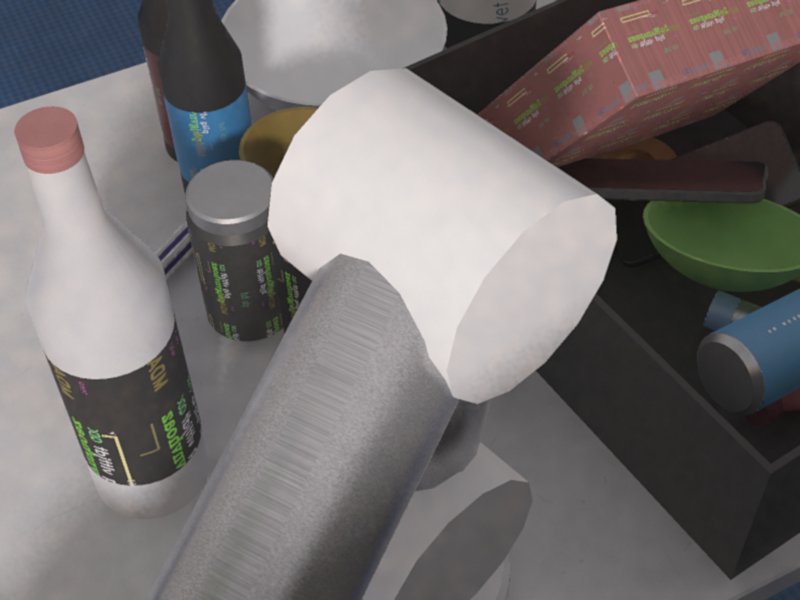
[request] In this picture, how far from the camera is pixel (4, 79)?
[reply] 211.6 cm
[request] What's the range from the camera to the bottle at pixel (109, 332)?
[reply] 66.5 cm
[request] Checking: how far is the phone at pixel (671, 179) from my camera right now?
[reply] 86.5 cm
[request] Distance of the jar at pixel (234, 249) from the lens?
[reply] 81.9 cm
[request] Please verify whether the lens is less than 60 cm from the bowl at pixel (328, 43). Return a boolean.
[reply] false
[request] Depth reading at pixel (369, 97)?
[reply] 55.3 cm
[request] What is the Euclidean distance between the bottle at pixel (109, 332) and the bowl at pixel (328, 43)?
[reply] 51.7 cm
